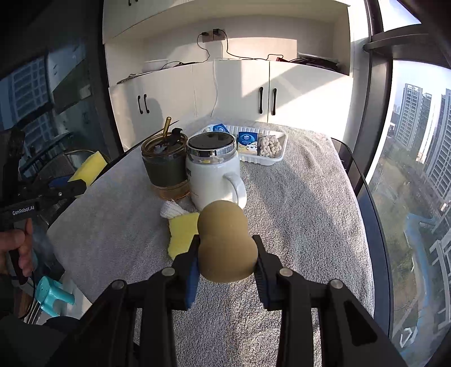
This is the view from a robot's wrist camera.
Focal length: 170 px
To pick up the tan gourd-shaped sponge at (227, 254), how wide is it across? Measure in millimeters.
about 31 mm
